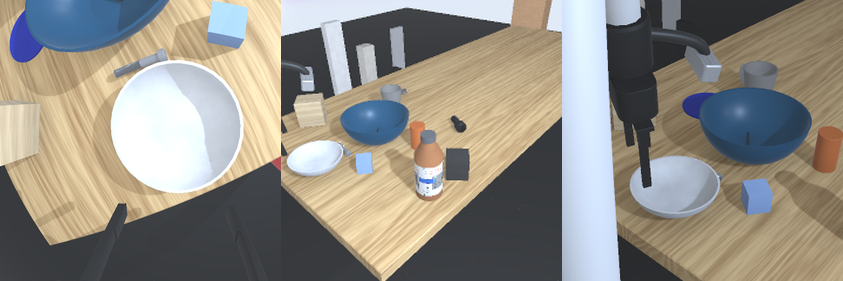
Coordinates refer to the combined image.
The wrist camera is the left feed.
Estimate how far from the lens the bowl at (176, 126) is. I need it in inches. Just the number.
8.5
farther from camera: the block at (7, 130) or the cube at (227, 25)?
block
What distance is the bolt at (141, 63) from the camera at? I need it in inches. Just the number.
8.1
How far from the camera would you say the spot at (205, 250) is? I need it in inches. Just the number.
43.6
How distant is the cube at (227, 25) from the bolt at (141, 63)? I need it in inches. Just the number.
3.8
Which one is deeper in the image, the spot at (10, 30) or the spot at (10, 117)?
spot at (10, 30)
